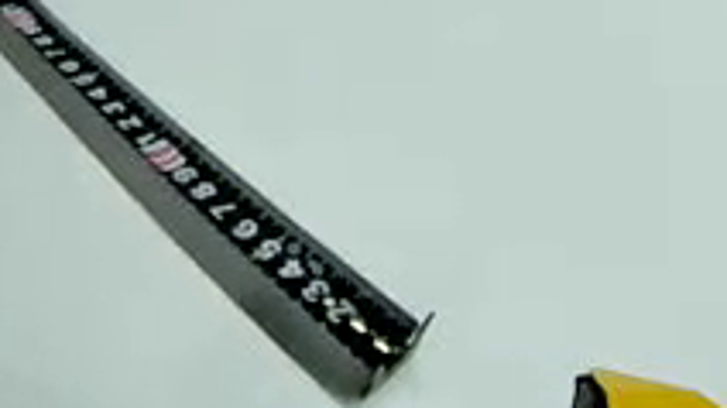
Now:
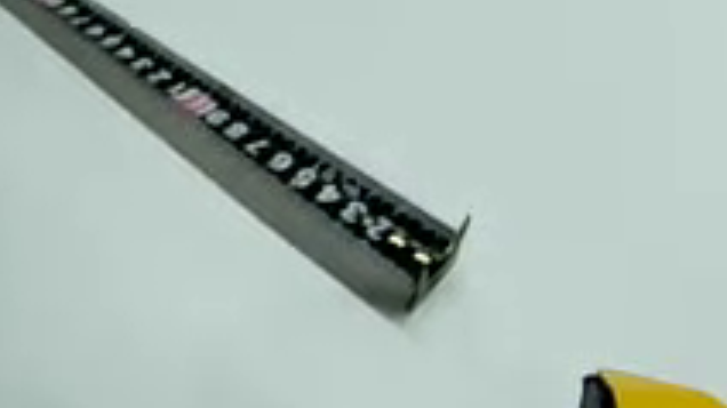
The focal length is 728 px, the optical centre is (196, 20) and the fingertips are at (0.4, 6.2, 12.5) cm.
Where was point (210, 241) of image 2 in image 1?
[168, 306]
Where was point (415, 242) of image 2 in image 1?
[374, 330]
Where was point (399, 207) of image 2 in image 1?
[363, 290]
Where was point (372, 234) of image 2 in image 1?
[331, 317]
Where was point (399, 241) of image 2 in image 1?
[359, 327]
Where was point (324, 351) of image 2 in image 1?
out of view
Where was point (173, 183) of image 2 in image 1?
[137, 237]
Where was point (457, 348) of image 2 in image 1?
out of view
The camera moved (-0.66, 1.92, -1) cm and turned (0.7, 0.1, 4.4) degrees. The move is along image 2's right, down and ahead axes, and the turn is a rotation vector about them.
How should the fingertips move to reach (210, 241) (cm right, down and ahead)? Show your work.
In image 1: (168, 306)
Lens distortion: too large to triangulate
Estimated depth ≈ 20.6 cm
Right of the camera ≈ 0.4 cm
Down from the camera ≈ 6.5 cm
From the fingertips = (right, down, depth) - fingertips = (0.4, 6.5, 20.6) - (0.4, 6.2, 12.5) = (0.0, 0.3, 8.1) cm
Would closing now pinch that exact spot? no
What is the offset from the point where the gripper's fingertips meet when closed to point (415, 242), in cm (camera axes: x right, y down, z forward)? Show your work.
In image 1: (374, 330)
Lens distortion: too large to triangulate
Estimated depth ≈ 19.0 cm
Right of the camera ≈ 6.1 cm
Down from the camera ≈ 6.2 cm
From the fingertips = (right, down, depth) - fingertips = (6.1, 6.2, 19.0) - (0.4, 6.2, 12.5) = (5.7, 0.0, 6.5) cm
Would closing now pinch that exact spot? no
